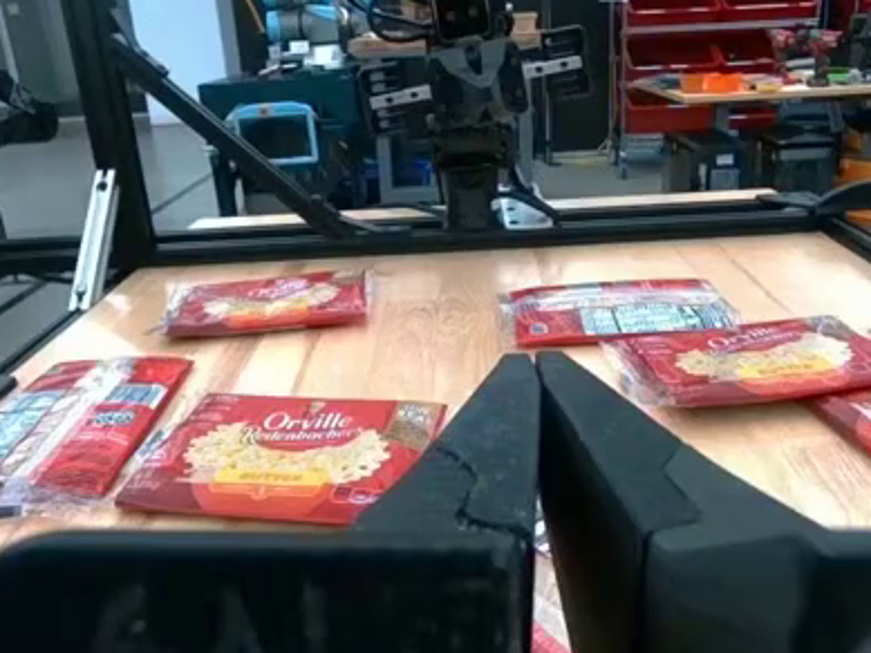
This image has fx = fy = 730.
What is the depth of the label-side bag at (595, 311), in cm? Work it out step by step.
Actual size: about 16.8 cm
Edges: (505, 320), (724, 300)
Apparent size = sqrt((724 - 505)^2 + (320 - 300)^2) = 220 px
Distance from the camera = focal length * actual size / apparent size = 730 * 16.8 / 220 = 55.7 cm
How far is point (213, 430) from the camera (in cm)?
42.8
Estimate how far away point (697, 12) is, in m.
3.585
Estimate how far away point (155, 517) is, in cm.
36.9
